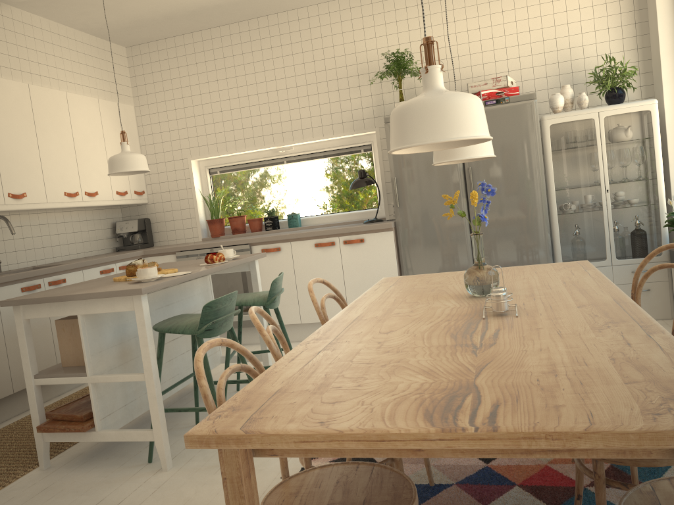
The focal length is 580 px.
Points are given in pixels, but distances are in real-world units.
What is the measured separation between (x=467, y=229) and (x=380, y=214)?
105cm

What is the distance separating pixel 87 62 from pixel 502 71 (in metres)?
3.58

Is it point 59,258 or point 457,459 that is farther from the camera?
point 59,258

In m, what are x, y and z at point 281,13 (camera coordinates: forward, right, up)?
(5.24, -0.50, 2.11)

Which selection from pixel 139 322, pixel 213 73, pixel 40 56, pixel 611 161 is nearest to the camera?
pixel 139 322

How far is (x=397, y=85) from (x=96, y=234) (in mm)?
3109

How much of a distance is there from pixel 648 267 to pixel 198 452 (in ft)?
11.0

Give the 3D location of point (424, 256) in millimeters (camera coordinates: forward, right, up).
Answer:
(4604, 688, -62)

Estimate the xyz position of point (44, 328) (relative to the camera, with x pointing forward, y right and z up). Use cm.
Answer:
(408, -204, -56)

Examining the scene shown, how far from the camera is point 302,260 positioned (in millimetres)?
4845

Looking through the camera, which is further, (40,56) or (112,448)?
(40,56)

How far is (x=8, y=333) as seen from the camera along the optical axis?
149 inches

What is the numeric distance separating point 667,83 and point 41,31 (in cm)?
481

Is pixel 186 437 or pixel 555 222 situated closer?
pixel 186 437

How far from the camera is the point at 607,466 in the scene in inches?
86.8

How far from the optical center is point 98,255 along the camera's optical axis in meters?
5.33

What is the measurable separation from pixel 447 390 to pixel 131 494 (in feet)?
6.45

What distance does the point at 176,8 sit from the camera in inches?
190

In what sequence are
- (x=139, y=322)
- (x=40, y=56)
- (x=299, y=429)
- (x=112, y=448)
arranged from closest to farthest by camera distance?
1. (x=299, y=429)
2. (x=139, y=322)
3. (x=112, y=448)
4. (x=40, y=56)

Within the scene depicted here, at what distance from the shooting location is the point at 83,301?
107 inches

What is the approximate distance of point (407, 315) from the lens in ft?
5.88

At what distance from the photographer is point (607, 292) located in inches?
69.5

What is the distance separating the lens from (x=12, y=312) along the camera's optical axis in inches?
151
